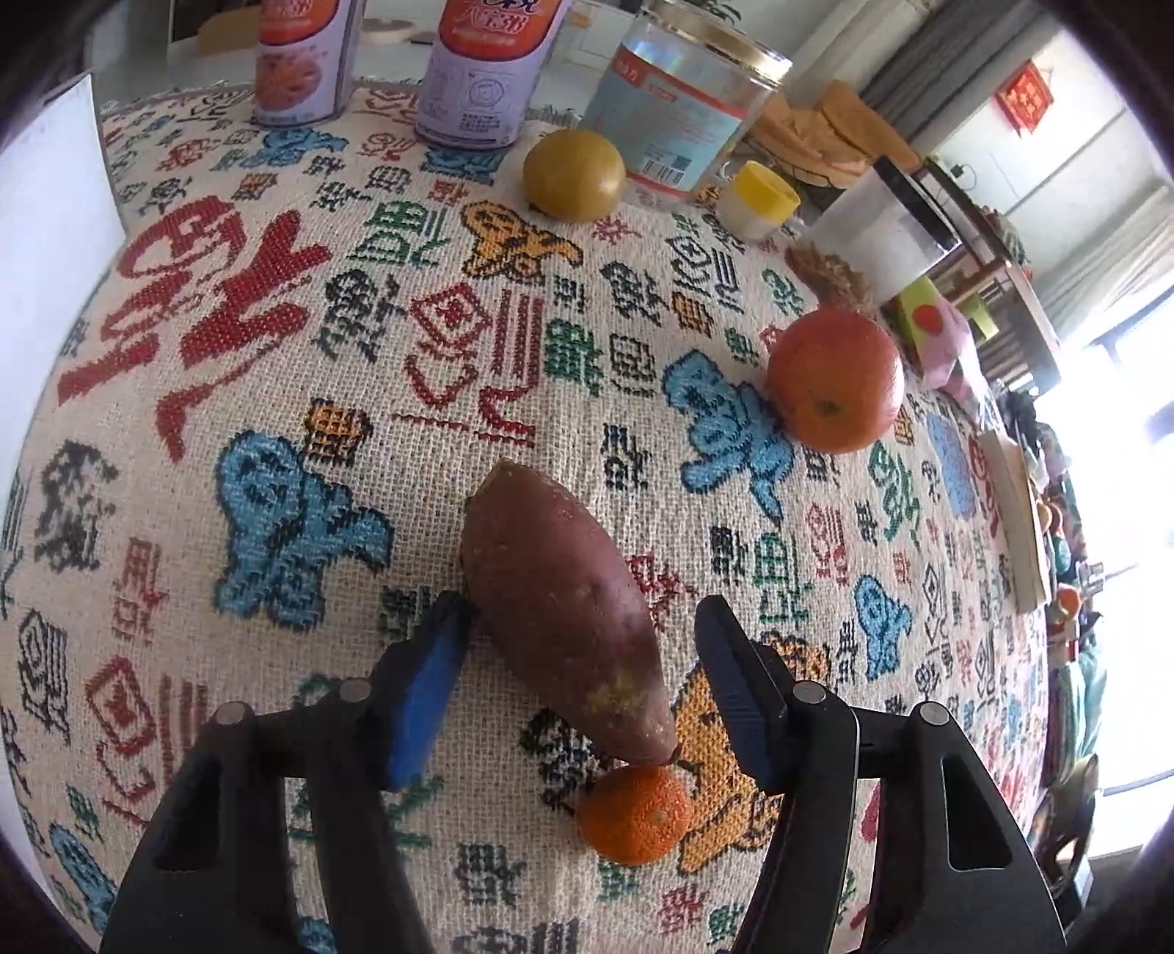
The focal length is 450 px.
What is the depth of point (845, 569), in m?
0.193
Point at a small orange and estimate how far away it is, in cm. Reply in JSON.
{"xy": [635, 815], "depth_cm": 9.8}
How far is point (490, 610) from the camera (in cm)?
10.7
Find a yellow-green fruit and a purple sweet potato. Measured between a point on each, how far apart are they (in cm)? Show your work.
Yellow-green fruit: pixel (574, 175), depth ≈ 17.2 cm
Purple sweet potato: pixel (565, 602), depth ≈ 10.2 cm
Gap in the image plane ≈ 16.9 cm
Depth gap = 17.2 - 10.2 = 7.0 cm
Straight-line distance = √(gap in the image plane² + depth gap²) = √(16.9² + 7.0²) = 18.3 cm
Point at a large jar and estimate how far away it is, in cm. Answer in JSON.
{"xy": [682, 110], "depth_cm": 16.9}
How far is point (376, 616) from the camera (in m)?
0.115
